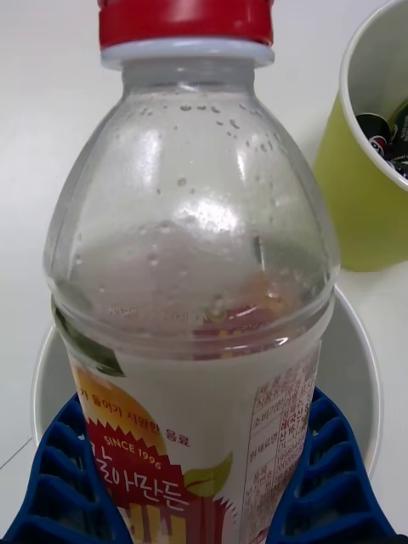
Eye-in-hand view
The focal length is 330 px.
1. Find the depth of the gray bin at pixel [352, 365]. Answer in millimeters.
211
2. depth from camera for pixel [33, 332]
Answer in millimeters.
425
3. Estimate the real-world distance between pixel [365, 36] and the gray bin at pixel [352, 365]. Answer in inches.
10.2
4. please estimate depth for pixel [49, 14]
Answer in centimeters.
56.7
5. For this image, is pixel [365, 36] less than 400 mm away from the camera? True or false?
True.
